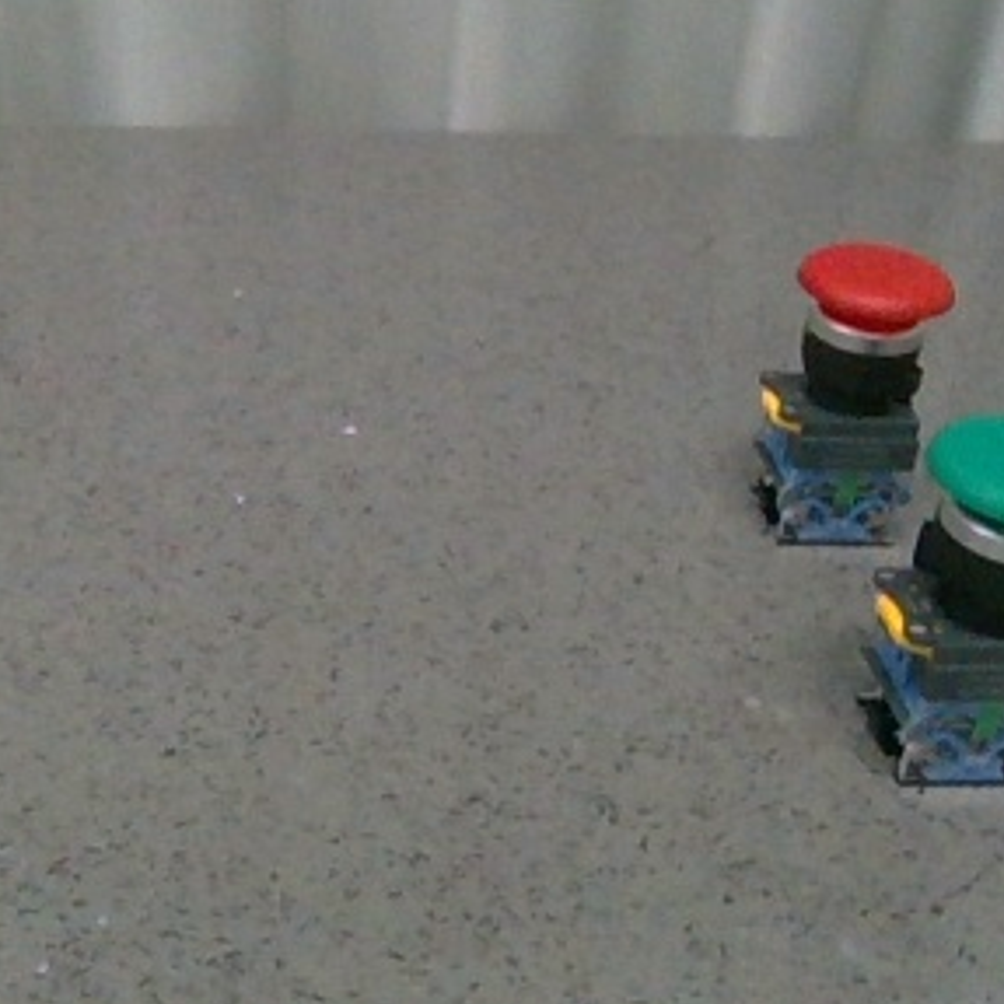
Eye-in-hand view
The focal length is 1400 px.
- How wide does the hand have to open to take the red-capped button seen at <869, 285>? Round it.
- Roughly 0.04 m
